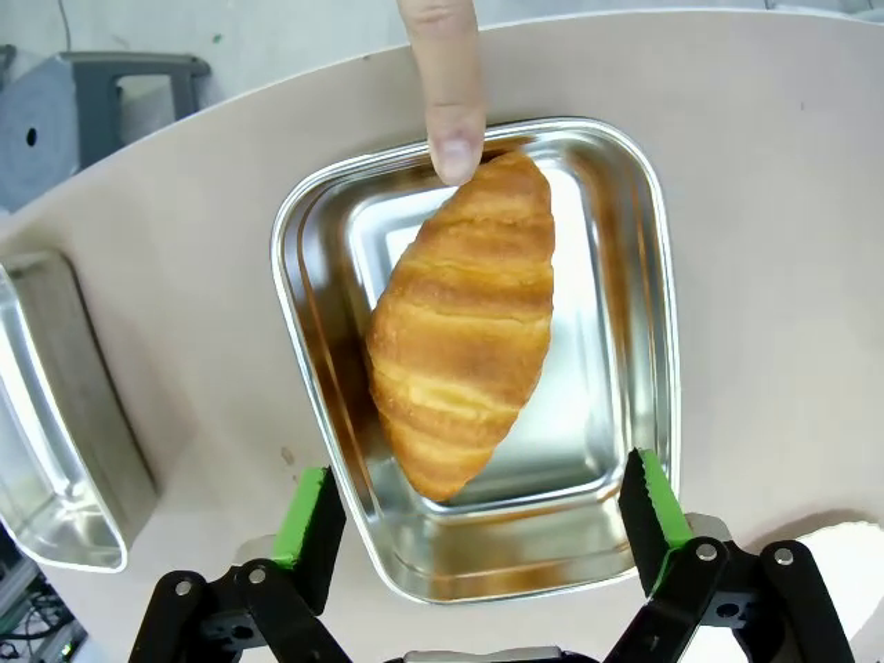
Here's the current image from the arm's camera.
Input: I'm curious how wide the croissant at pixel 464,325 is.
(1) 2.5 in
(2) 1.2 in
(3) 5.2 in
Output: 1
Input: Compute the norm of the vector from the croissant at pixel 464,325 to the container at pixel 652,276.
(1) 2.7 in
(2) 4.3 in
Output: 1
